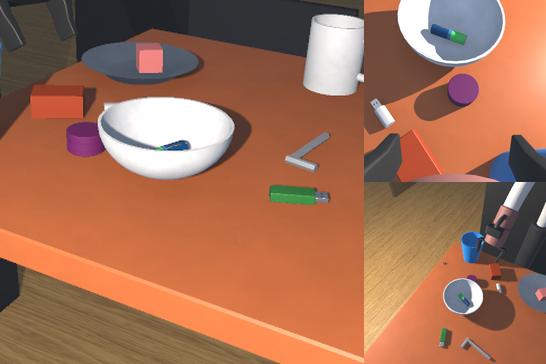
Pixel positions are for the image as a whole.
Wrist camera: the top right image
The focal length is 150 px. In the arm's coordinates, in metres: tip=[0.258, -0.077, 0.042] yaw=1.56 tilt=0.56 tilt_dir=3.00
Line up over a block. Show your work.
Block: at (416, 158)
Going straight down, the gripper lands at: (449, 141)
Gap right in the picture: about -0.034 m
Gap up in the picture: about -0.015 m
Picture right, in the arm's axes = (cos(yaw), sin(yaw)) = (cos(1.56), sin(1.56)) = (0.011, 1.000)
Picture up, in the arm's axes = (-sin(yaw), cos(yaw)) = (-1.000, 0.011)
Move = gap right * picture right + gap up * picture up = -0.034 * (0.011, 1.000) + (-0.015) * (-1.000, 0.011) = (0.015, -0.034) m
Goal = tip + move = (0.258, -0.077) + (0.015, -0.034) = (0.273, -0.111) m
Length of the move = sqrt(0.015^2 + (-0.034)^2) = 0.037 m
Lined up before moving (within 0.02 m)? 0.037 >= 0.02, so no
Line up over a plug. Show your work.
Plug: at (382, 113)
Going straight down, the gripper lands at: (449, 141)
Gap right in the picture: about -0.079 m
Gap up in the picture: about 0.032 m
Picture right, in the arm's axes = (cos(yaw), sin(yaw)) = (cos(1.56), sin(1.56)) = (0.011, 1.000)
Picture up, in the arm's axes = (-sin(yaw), cos(yaw)) = (-1.000, 0.011)
Move = gap right * picture right + gap up * picture up = -0.079 * (0.011, 1.000) + 0.032 * (-1.000, 0.011) = (-0.033, -0.079) m
Goal = tip + move = (0.258, -0.077) + (-0.033, -0.079) = (0.225, -0.156) m
Length of the move = sqrt((-0.033)^2 + (-0.079)^2) = 0.086 m
Lined up before moving (within 0.02 m)? 0.086 >= 0.02, so no
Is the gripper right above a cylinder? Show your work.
Cylinder: at (462, 90)
Going straight down, the gripper lands at: (449, 141)
Gap right in the picture: about 0.014 m
Gap up in the picture: about 0.061 m
Picture right, in the arm's axes = (cos(yaw), sin(yaw)) = (cos(1.56), sin(1.56)) = (0.011, 1.000)
Picture up, in the arm's axes = (-sin(yaw), cos(yaw)) = (-1.000, 0.011)
Move = gap right * picture right + gap up * picture up = 0.014 * (0.011, 1.000) + 0.061 * (-1.000, 0.011) = (-0.061, 0.015) m
Goal = tip + move = (0.258, -0.077) + (-0.061, 0.015) = (0.197, -0.062) m
Length of the move = sqrt((-0.061)^2 + 0.015^2) = 0.063 m
Lined up (within 0.02 m)? 0.063 >= 0.02, so no
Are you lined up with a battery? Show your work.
Battery: at (448, 34)
Going straight down, the gripper lands at: (449, 141)
Gap right in the picture: about -0.005 m
Gap up in the picture: about 0.141 m
Picture right, in the arm's axes = (cos(yaw), sin(yaw)) = (cos(1.56), sin(1.56)) = (0.011, 1.000)
Picture up, in the arm's axes = (-sin(yaw), cos(yaw)) = (-1.000, 0.011)
Move = gap right * picture right + gap up * picture up = -0.005 * (0.011, 1.000) + 0.141 * (-1.000, 0.011) = (-0.141, -0.003) m
Goal = tip + move = (0.258, -0.077) + (-0.141, -0.003) = (0.117, -0.080) m
Length of the move = sqrt((-0.141)^2 + (-0.003)^2) = 0.141 m
Lined up (within 0.02 m)? 0.141 >= 0.02, so no
